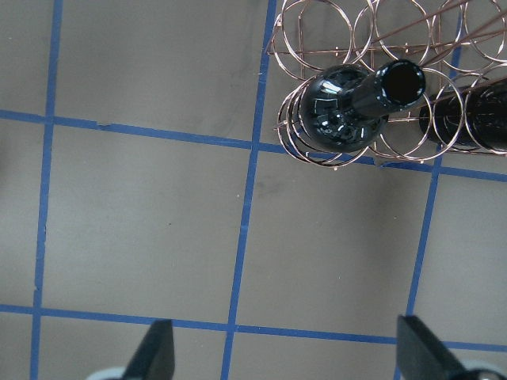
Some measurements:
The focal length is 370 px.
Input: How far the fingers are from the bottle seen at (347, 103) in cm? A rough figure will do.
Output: 17 centimeters
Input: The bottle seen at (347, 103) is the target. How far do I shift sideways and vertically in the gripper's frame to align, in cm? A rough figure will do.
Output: 5 centimeters right; 11 centimeters up
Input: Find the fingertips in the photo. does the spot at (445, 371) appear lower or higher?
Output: lower
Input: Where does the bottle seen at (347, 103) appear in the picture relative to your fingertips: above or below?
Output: above
